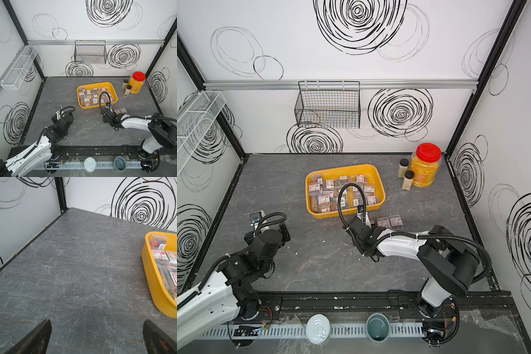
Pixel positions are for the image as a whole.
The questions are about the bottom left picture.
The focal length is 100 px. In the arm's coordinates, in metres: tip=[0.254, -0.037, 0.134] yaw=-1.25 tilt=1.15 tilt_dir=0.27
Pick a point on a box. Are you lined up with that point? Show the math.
Box: at (155, 290)
Spot straight below the gripper: (89, 338)
Error right in the picture ~ 0.145 m
Error up in the picture ~ 0.082 m
Picture right, in the arm's axes = (cos(yaw), sin(yaw)) = (cos(-1.25), sin(-1.25)) = (0.315, -0.949)
Picture up, in the arm's axes = (-sin(yaw), cos(yaw)) = (0.949, 0.315)
Move = error right * picture right + error up * picture up = 0.145 * (0.315, -0.949) + 0.082 * (0.949, 0.315) = (0.123, -0.112) m
New position = tip + move = (0.254, -0.037) + (0.123, -0.112) = (0.377, -0.149) m
Length of the move = sqrt(0.123**2 + (-0.112)**2) = 0.166 m
Lined up (within 0.02 m)? 0.166 >= 0.02, so no
